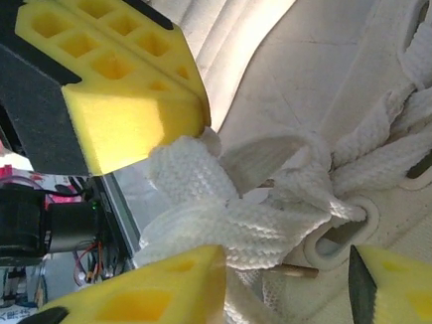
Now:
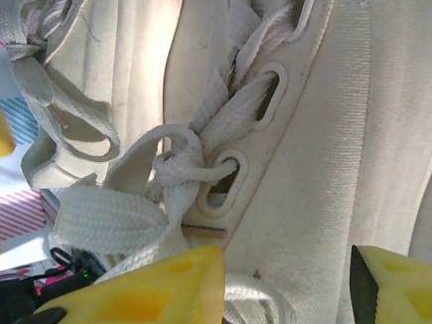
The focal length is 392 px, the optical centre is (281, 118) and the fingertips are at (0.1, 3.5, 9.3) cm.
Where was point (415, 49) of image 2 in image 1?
out of view
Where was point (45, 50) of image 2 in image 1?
out of view
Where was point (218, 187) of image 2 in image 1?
[333, 234]
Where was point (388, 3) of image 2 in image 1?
out of view
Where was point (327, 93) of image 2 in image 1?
out of view
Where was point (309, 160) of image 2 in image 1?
out of view
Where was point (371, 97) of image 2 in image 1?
out of view
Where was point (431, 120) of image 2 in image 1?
out of view
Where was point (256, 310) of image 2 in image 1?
out of view
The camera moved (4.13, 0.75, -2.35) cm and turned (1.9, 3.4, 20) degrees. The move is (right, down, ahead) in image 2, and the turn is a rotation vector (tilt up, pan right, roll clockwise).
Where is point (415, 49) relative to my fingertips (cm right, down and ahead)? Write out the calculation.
Match in image 1: out of view, so can't triangulate
Estimated depth ~ 11.6 cm
Right of the camera = (x - centre x) * depth / focal length = (415 - 281) * 11.6 / 392 = 4.0 cm
Down from the camera = (y - centre y) * depth / focal length = (49 - 118) * 11.6 / 392 = -2.0 cm
From the fingertips = (right, down, depth) - fingertips = (4.0, -2.0, 11.6) - (0.1, 3.5, 9.3) = (3.9, -5.5, 2.3) cm
Would the fingertips close on that exact spot? no
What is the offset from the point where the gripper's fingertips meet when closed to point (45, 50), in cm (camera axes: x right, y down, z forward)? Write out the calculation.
Match in image 1: out of view, so can't triangulate
Estimated depth ~ 25.9 cm
Right of the camera ~ -15.8 cm
Down from the camera ~ -4.6 cm
From the fingertips = (right, down, depth) - fingertips = (-15.8, -4.6, 25.9) - (0.1, 3.5, 9.3) = (-15.9, -8.1, 16.6) cm
Would the fingertips close on that exact spot? no
